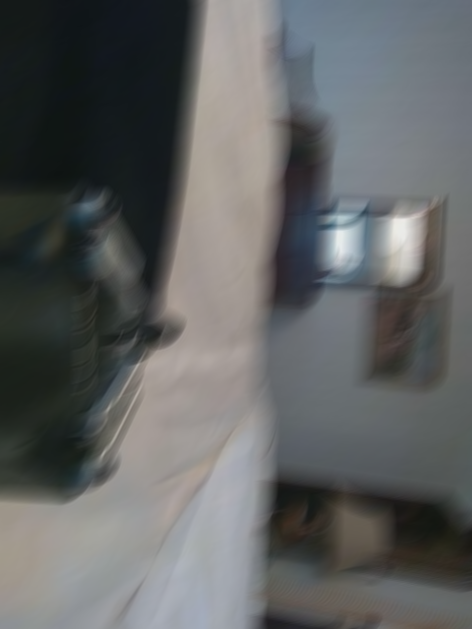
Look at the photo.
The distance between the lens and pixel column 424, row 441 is 3.3 m.
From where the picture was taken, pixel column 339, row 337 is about 3.5 m away.
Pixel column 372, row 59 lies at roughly 3.5 m from the camera.
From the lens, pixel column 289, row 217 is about 3.1 m away.
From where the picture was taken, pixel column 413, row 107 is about 3.4 m away.
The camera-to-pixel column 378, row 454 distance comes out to 3.4 m.
